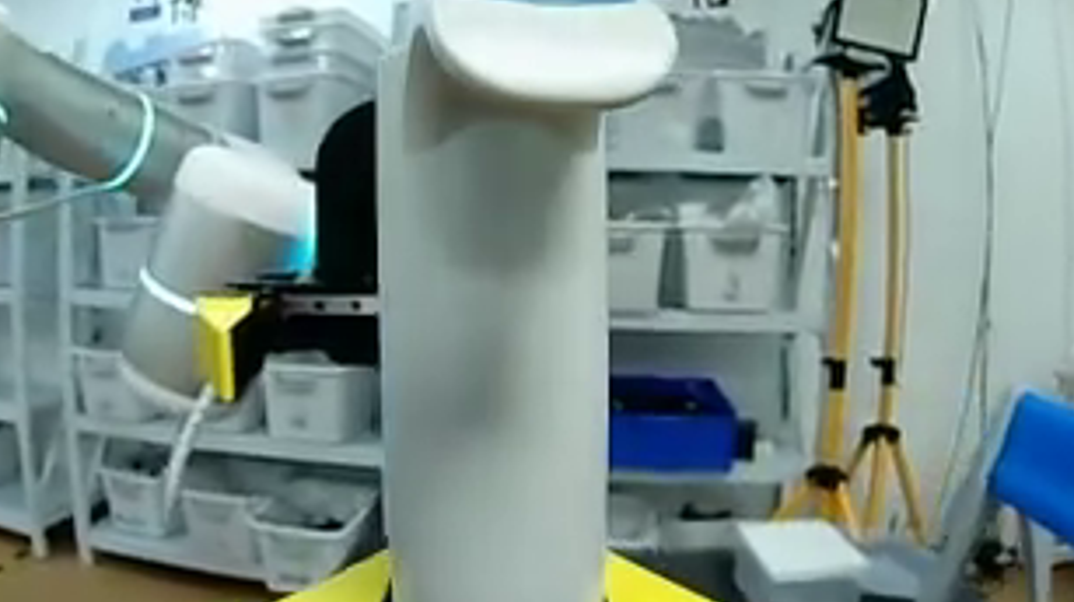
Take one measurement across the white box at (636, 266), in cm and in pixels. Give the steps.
Physical span: about 22.6 cm
Edge pixels: (636, 222), (636, 309)
Apparent span = 309 - 222 = 87 px
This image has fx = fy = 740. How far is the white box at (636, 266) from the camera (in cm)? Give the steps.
Depth = focal length * physical span / apparent span = 740 * 22.6 / 87 = 192.2 cm
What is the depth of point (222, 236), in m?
0.43
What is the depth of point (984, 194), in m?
2.29
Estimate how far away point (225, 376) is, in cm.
20.1
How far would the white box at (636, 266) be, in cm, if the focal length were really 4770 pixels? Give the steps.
Depth = focal length * physical span / apparent span = 4770 * 22.6 / 87 = 1239.1 cm
